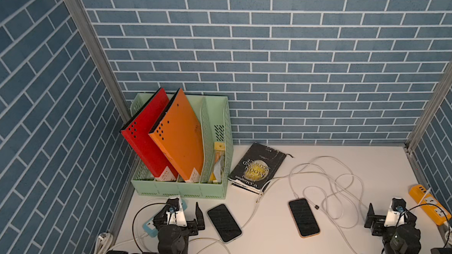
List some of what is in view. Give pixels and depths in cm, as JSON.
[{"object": "red folder", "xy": [135, 132], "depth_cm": 87.6}, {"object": "orange folder", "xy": [181, 124], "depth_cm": 98.4}]
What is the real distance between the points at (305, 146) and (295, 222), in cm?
41.2
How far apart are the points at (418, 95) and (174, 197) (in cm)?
95.5
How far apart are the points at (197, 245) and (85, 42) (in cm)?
73.4
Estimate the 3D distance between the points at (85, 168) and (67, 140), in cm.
11.3
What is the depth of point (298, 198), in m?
1.060
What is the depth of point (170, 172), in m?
1.045
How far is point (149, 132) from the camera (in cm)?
84.2
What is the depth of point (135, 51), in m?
0.946
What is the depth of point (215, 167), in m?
1.105
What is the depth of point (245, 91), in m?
1.066
